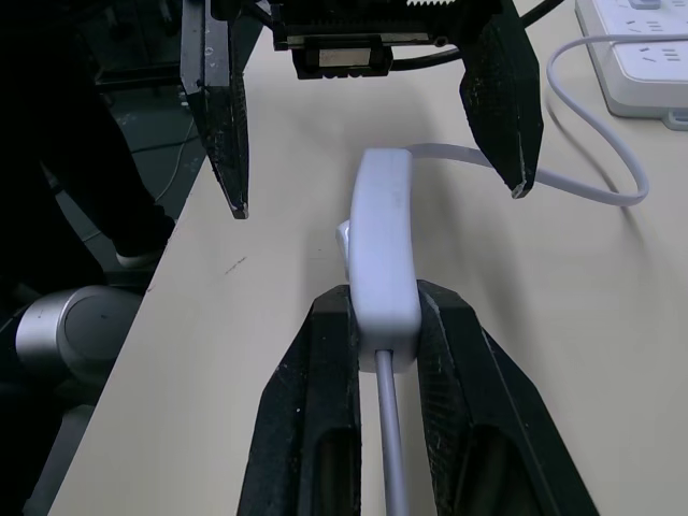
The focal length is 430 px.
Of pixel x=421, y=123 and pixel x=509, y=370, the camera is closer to pixel x=509, y=370.
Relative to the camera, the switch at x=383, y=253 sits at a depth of 8.9 cm.
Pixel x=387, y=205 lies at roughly 9.7 cm from the camera.
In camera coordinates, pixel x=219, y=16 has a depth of 11.2 cm.
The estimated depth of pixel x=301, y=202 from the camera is 24.6 cm.
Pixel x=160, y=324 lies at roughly 20.3 cm from the camera.
